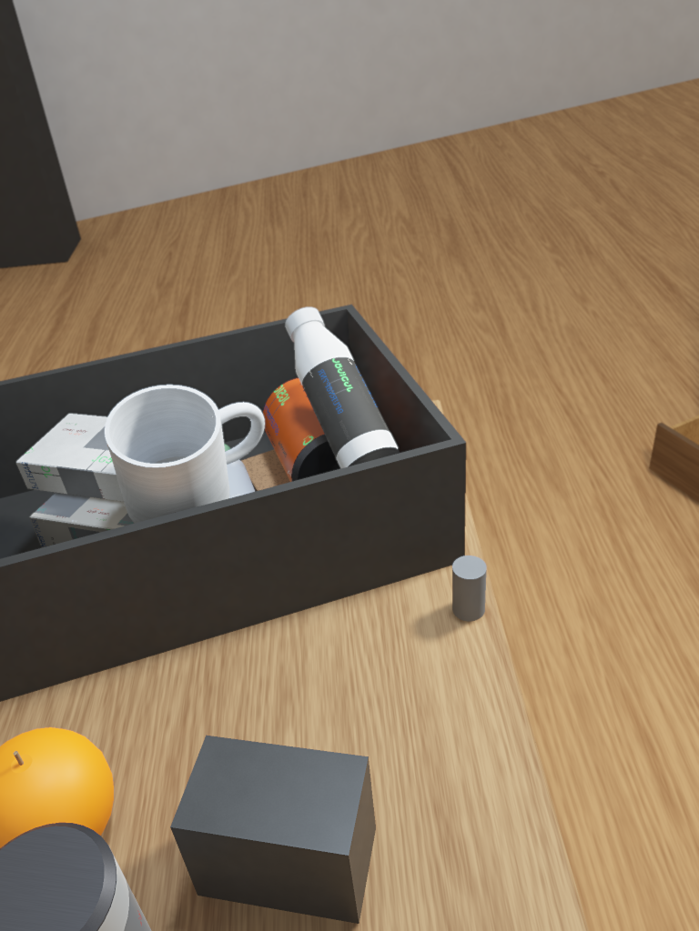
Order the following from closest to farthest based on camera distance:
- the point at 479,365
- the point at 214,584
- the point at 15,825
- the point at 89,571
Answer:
1. the point at 15,825
2. the point at 89,571
3. the point at 214,584
4. the point at 479,365

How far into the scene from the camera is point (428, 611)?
2.008 feet

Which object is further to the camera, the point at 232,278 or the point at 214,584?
the point at 232,278

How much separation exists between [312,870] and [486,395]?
1673 millimetres

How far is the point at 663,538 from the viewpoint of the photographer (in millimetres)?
1534

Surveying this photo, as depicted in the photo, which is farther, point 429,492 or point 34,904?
point 429,492

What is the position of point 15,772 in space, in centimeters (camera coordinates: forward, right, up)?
(44.1, -18.5, -17.0)

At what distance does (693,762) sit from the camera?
3.796ft

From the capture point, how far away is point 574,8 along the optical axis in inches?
153.28

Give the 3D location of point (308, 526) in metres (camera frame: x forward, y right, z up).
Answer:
(0.577, -0.030, -0.045)

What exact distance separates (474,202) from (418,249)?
50.8 centimetres

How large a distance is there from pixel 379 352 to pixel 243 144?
3.101 metres

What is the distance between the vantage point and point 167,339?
2376 millimetres

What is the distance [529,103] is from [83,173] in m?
2.255

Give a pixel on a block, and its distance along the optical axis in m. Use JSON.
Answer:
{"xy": [278, 827], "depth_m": 0.404}

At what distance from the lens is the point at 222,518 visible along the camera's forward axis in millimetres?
547

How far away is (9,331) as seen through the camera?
2507 mm

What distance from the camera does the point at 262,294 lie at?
2.586 meters

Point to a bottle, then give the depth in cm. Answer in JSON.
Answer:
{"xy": [338, 392], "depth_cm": 60.4}
